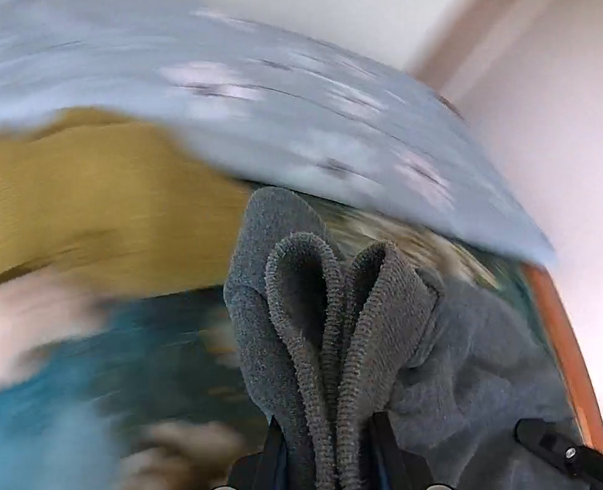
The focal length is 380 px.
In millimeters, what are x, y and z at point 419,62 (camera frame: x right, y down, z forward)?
(478, -808, 1440)

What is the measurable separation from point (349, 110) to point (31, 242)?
71.6cm

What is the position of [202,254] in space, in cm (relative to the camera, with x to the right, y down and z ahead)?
(-10.0, 0.7, 37.5)

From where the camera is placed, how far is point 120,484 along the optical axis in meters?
0.273

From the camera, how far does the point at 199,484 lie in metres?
0.301

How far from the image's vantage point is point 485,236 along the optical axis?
0.778 metres

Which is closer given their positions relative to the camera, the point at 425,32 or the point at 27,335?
the point at 27,335

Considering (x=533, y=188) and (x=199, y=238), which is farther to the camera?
(x=533, y=188)

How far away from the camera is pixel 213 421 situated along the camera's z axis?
0.350 m

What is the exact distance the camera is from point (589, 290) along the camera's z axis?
4.403 feet

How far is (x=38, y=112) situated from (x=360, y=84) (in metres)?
0.831

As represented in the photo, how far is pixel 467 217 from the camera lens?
0.760 meters

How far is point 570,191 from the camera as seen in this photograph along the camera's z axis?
1493 millimetres

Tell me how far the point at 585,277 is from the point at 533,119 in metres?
0.918

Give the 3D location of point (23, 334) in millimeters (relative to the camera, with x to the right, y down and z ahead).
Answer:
(-252, 64, 267)

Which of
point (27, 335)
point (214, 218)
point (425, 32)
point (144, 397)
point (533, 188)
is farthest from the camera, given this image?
point (533, 188)

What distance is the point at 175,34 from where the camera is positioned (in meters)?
0.792

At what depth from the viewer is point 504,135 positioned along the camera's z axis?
6.244 feet

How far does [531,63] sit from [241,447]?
7.775 feet

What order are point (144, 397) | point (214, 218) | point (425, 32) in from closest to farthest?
point (144, 397), point (214, 218), point (425, 32)

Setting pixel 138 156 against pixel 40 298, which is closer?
pixel 40 298

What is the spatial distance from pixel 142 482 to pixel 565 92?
2258 millimetres

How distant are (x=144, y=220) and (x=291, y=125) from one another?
1.335 ft
